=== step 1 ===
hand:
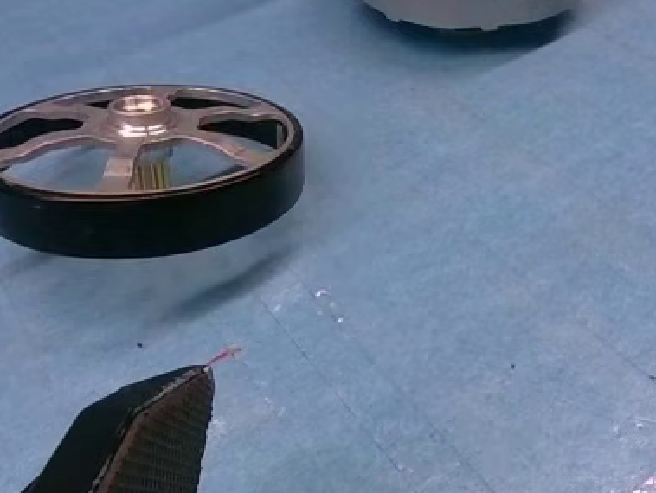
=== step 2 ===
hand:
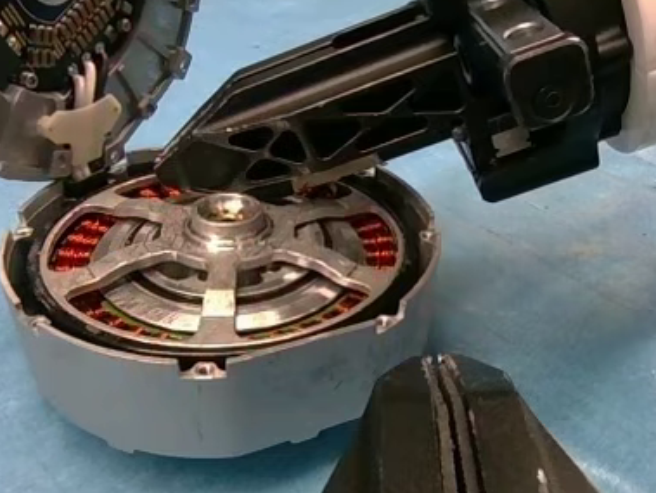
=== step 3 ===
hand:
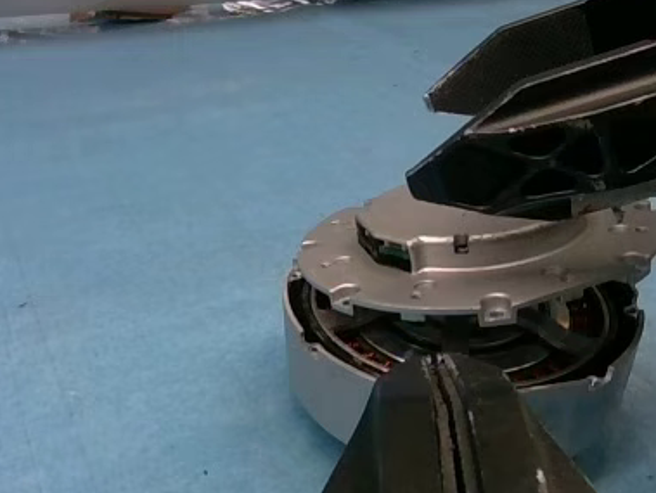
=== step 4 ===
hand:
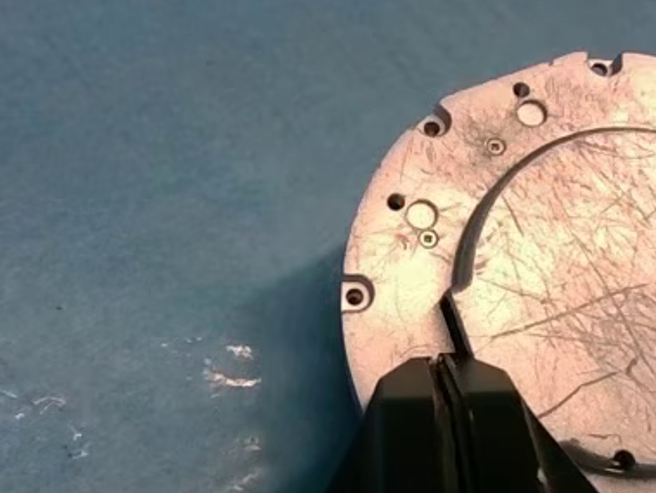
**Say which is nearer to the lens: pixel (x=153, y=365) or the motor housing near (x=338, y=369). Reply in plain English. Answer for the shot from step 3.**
It's the motor housing near (x=338, y=369).

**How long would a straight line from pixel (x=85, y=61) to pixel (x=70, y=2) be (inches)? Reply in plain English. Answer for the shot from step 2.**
Roughly 0.5 inches in a straight line.

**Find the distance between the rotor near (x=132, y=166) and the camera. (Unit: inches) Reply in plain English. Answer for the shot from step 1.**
7.2 inches.

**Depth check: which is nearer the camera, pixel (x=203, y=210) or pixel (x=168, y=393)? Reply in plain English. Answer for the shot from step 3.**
The closer one is pixel (x=168, y=393).

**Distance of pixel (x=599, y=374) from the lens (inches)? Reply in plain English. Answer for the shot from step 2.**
7.3 inches or so.

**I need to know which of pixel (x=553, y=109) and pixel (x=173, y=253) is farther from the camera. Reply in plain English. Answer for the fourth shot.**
The more distant is pixel (x=173, y=253).

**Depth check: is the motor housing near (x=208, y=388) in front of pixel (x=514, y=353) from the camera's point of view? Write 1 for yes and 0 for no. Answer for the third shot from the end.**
1

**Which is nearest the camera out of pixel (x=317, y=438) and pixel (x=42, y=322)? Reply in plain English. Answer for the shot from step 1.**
Pixel (x=317, y=438), it seems.

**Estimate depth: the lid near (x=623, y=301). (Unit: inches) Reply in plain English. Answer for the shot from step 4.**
Roughly 4.2 inches from the viewpoint.

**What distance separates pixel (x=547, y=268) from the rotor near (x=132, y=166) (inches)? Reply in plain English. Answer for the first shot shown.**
Around 4.5 inches.

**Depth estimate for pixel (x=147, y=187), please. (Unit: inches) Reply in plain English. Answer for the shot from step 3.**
That's 12.7 inches.

